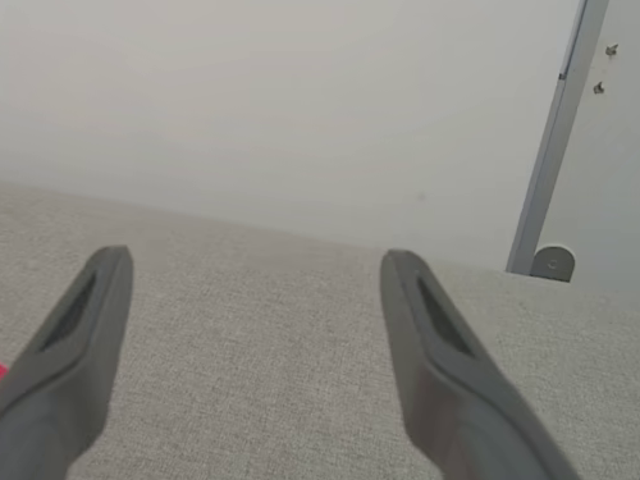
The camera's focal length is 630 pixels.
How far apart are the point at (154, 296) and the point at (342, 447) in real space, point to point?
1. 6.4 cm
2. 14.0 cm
2. 14.0 cm
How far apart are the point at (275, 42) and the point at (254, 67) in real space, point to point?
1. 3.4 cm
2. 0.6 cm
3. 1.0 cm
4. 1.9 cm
1. 3.4 cm
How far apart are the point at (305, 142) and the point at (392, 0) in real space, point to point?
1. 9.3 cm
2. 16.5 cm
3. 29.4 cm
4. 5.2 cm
2. 16.5 cm
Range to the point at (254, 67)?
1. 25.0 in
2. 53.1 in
1. 25.0 in
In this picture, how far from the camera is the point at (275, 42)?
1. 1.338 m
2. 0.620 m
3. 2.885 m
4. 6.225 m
2. 0.620 m
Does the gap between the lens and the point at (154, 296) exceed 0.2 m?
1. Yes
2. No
1. Yes
